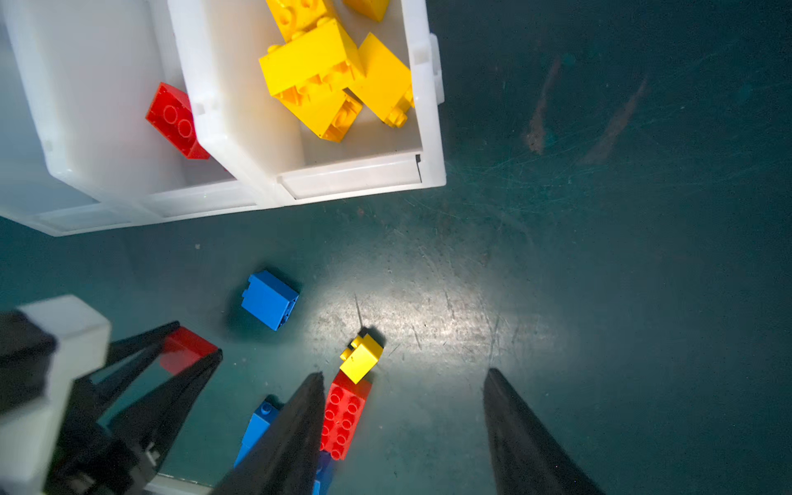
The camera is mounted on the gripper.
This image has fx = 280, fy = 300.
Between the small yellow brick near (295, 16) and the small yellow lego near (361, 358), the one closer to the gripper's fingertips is the small yellow lego.
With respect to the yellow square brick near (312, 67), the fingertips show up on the right side of the frame.
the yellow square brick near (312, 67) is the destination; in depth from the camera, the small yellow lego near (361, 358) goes closer
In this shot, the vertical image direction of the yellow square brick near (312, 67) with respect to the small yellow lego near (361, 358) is up.
